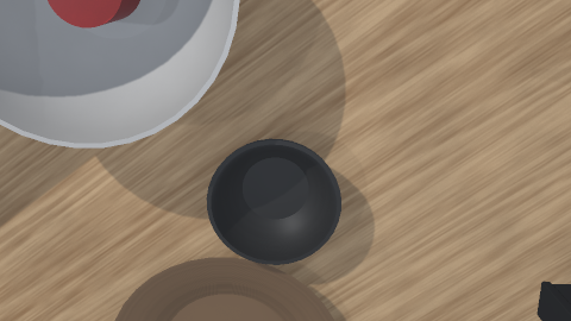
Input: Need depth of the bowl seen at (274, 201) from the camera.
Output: 42.0 centimetres.
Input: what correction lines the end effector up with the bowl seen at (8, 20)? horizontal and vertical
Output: Left 17.1 centimetres and up 2.3 centimetres.
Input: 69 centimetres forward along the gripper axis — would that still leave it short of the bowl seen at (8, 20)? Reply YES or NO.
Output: NO.
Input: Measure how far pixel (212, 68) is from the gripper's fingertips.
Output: 25.6 centimetres.
